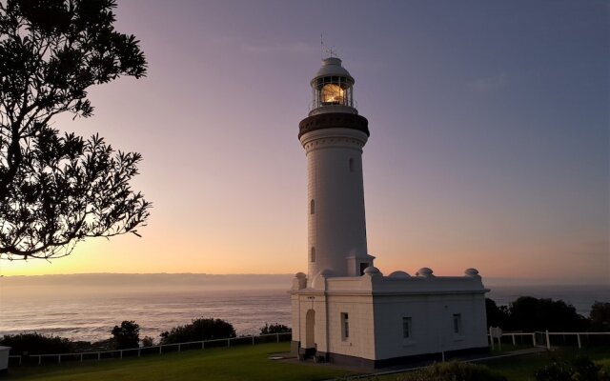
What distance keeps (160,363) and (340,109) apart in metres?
14.1

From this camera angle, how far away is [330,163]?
21.0m

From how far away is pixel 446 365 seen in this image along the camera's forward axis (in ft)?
34.0

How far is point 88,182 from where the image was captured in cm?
842

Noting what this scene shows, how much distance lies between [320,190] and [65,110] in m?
13.6

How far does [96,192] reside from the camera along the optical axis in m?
8.61

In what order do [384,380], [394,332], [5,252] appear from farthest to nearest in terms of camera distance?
[394,332]
[384,380]
[5,252]

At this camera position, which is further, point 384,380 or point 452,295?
point 452,295

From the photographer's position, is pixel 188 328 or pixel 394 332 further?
pixel 188 328

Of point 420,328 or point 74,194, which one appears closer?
point 74,194

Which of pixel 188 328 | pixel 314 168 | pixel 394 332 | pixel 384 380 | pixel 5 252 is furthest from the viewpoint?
pixel 188 328

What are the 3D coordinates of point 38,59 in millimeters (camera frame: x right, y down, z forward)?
(-4678, -2301, 7941)

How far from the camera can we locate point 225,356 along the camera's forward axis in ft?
67.2

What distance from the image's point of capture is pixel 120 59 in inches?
345

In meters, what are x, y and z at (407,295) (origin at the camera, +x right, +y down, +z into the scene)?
(4.01, 4.12, 17.70)

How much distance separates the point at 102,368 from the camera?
1997cm

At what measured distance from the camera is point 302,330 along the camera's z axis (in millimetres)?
19969

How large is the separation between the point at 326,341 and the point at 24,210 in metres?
13.5

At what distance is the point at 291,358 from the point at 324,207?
6.80m

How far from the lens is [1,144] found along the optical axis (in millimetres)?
7938

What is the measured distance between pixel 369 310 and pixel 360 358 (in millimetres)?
1918

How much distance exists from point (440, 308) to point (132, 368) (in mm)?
12939

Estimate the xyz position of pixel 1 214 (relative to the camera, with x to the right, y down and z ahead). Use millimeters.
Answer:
(-5449, 436, 8117)
